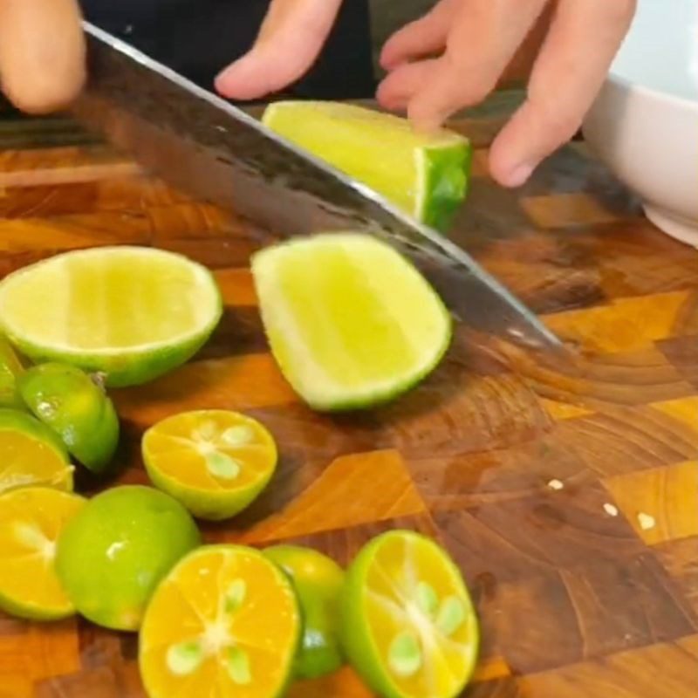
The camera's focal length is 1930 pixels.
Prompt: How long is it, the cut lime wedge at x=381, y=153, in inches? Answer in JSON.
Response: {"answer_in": 2.4}

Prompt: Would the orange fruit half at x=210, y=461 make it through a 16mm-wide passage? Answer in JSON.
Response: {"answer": false}

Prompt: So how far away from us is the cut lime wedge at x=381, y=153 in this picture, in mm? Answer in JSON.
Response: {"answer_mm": 545}

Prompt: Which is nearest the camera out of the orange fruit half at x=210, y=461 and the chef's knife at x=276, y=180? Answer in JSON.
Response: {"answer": "orange fruit half"}

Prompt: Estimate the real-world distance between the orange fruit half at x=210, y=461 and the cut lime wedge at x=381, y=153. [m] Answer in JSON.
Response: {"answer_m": 0.128}

